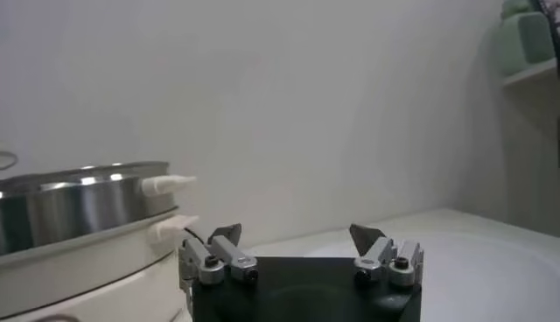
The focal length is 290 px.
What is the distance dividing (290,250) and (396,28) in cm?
56.6

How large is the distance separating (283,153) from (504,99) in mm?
542

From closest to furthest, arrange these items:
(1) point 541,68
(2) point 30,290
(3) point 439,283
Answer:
(2) point 30,290, (3) point 439,283, (1) point 541,68

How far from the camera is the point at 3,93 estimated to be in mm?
714

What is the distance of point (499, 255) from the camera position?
365mm

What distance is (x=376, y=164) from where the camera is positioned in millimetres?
691

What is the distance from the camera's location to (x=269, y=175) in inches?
27.41

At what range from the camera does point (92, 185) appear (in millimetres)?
312

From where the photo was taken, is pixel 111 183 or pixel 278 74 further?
pixel 278 74

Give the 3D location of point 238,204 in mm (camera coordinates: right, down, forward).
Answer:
(-108, 96, 700)

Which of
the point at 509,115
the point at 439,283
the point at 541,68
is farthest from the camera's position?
the point at 509,115

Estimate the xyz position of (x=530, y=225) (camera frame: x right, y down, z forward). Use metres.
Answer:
(0.597, 0.147, 0.694)

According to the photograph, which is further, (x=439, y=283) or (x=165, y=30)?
(x=165, y=30)

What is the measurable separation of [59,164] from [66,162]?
0.059ft

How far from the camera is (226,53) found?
69.5cm

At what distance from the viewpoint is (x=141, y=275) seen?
0.344 meters

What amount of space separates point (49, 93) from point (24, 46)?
13.0 centimetres

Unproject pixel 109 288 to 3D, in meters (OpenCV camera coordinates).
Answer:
(-0.191, 0.136, 0.316)

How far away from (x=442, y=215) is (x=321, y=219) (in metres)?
0.265

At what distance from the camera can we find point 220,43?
69.5cm

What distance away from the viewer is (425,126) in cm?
68.7

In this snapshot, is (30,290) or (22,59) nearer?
(30,290)

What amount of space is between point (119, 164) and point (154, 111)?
0.410 meters
